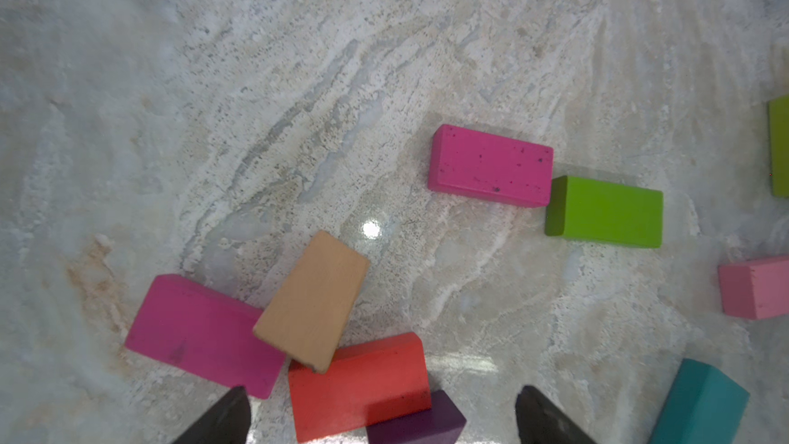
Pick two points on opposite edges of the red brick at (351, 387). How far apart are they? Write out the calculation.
True size ≈ 6.0 cm
Edge pixels: (292, 403), (426, 368)
Apparent size = sqrt((426 - 292)^2 + (403 - 368)^2) = 138 px
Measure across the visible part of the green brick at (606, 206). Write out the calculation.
True size ≈ 3.0 cm
Edge pixels: (601, 242), (611, 183)
Apparent size = sqrt((611 - 601)^2 + (242 - 183)^2) = 60 px
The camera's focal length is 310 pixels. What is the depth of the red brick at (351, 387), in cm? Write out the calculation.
Depth = focal length * true size / apparent size = 310 * 6.0 / 138 = 13.5 cm
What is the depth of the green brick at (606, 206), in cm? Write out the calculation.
Depth = focal length * true size / apparent size = 310 * 3.0 / 60 = 15.5 cm
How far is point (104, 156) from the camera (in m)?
0.134
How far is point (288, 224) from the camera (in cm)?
14.6
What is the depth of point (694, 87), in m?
0.192
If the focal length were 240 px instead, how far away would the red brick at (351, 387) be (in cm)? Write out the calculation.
Depth = focal length * true size / apparent size = 240 * 6.0 / 138 = 10.4 cm
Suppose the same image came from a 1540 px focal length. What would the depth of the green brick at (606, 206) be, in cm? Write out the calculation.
Depth = focal length * true size / apparent size = 1540 * 3.0 / 60 = 77.0 cm
